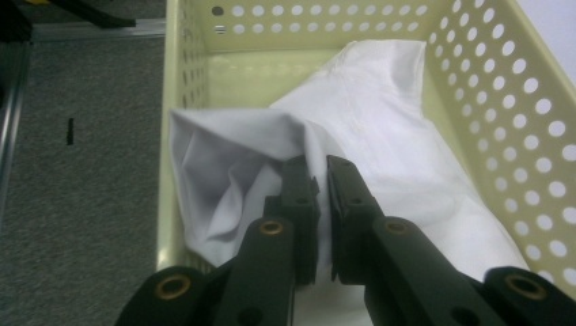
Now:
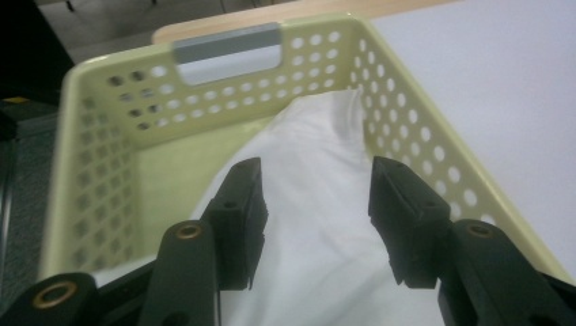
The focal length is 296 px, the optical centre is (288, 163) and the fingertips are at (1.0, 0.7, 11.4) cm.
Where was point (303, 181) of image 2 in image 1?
[360, 129]
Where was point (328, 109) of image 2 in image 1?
[389, 58]
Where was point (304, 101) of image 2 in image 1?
[365, 46]
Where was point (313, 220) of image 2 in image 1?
[370, 171]
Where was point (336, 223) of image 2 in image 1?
[394, 177]
